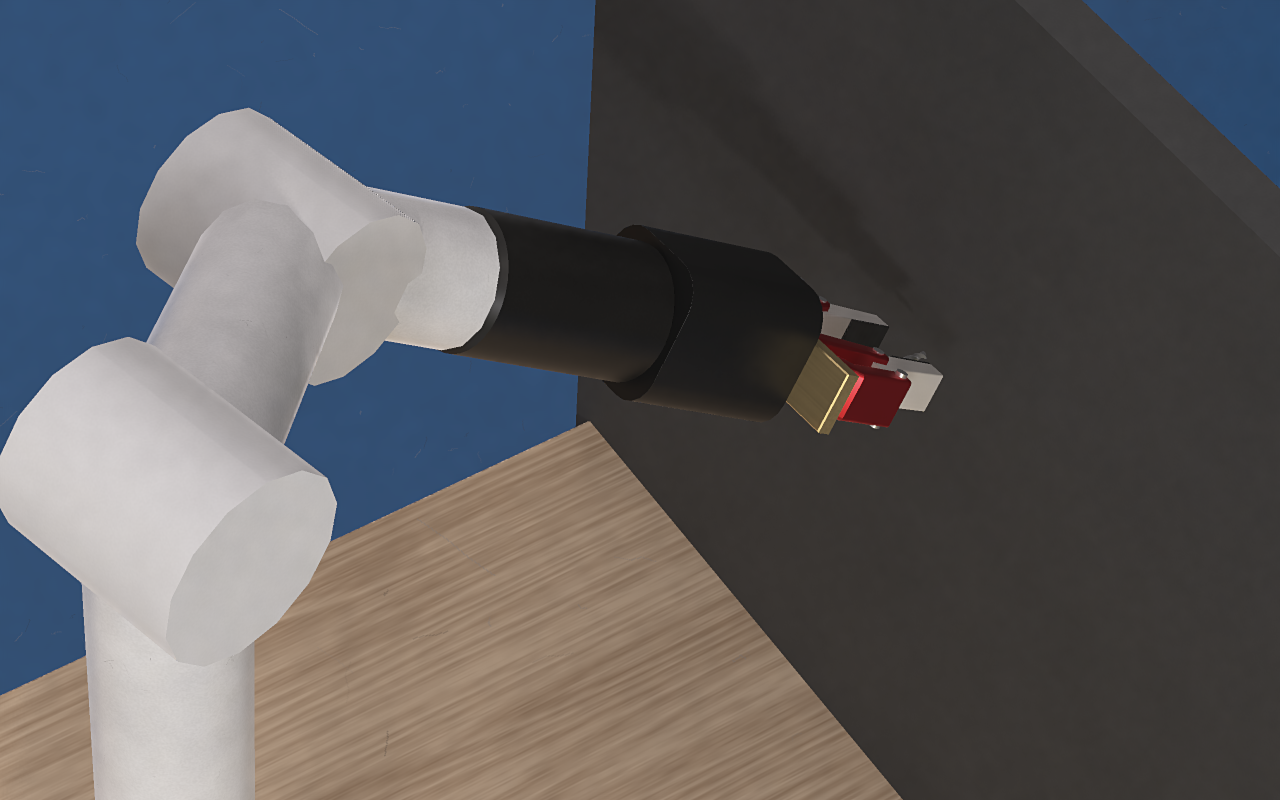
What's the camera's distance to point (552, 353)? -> Around 1.13 meters.
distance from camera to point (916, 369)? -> 1.24 meters.
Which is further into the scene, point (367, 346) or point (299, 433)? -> Point (299, 433) is more distant.
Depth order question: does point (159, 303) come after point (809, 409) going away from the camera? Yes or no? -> yes
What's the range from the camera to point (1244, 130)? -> Approximately 3.15 meters.
